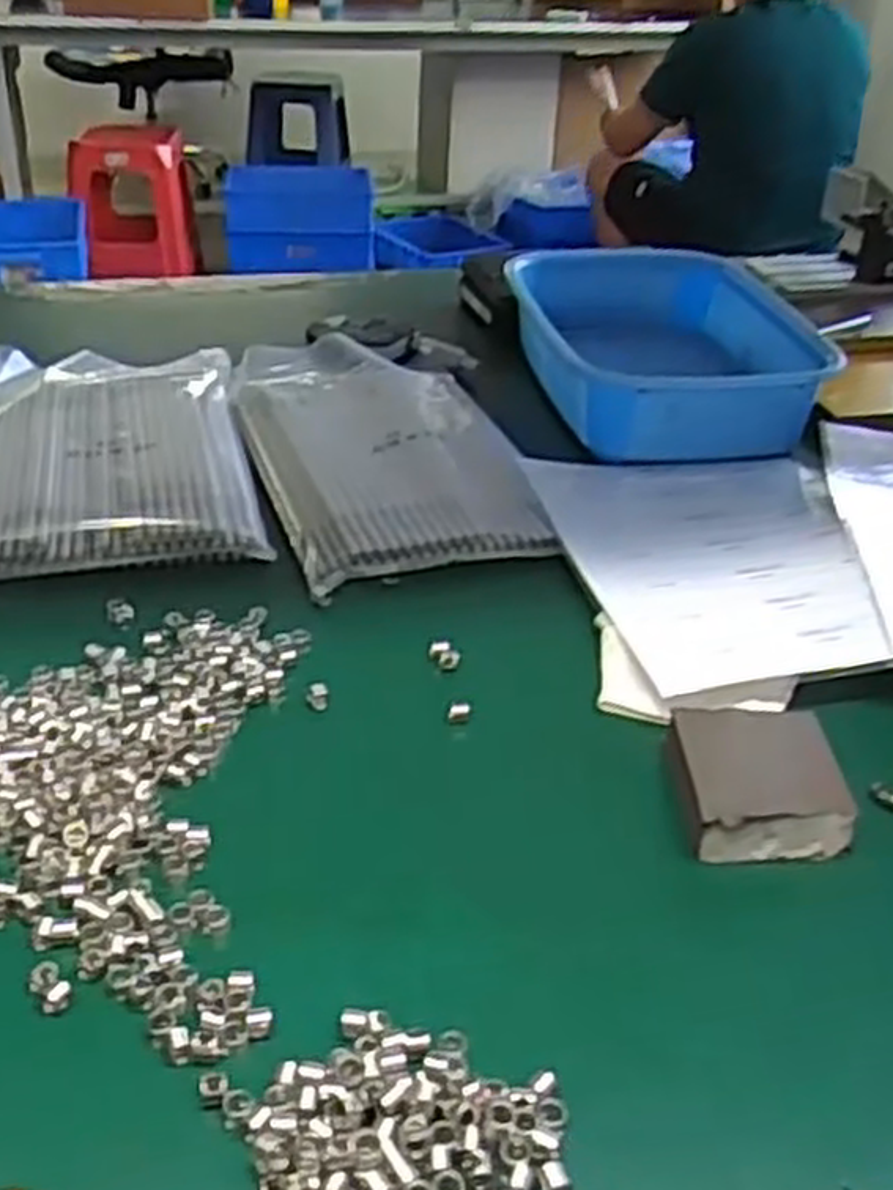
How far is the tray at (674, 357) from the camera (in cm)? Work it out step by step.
Edges: (524, 357), (843, 357)
Real span ≈ 25.6 cm
Span in the image = 843 − 524 = 319 px
Focal length ≈ 1210 px
Depth = focal length × real span ÷ span in the image = 1210 × 25.6 ÷ 319 = 97.1 cm
